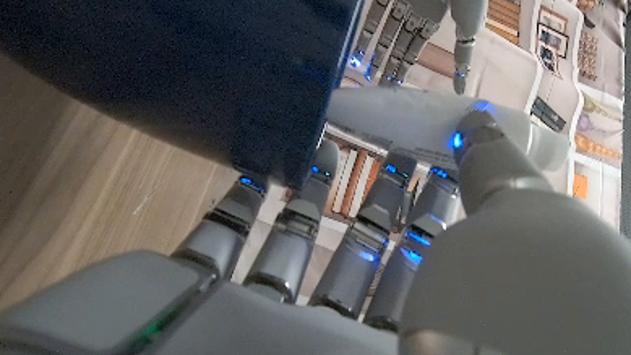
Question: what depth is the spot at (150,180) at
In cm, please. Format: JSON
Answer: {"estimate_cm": 27.5}

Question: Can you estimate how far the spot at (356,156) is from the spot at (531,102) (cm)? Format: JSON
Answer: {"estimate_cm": 50.3}

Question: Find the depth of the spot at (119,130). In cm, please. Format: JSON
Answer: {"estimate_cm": 22.0}

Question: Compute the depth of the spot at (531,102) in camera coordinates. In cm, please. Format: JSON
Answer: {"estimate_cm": 86.6}

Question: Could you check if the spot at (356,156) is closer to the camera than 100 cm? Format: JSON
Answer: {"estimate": true}

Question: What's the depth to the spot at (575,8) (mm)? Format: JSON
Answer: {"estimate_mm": 1002}

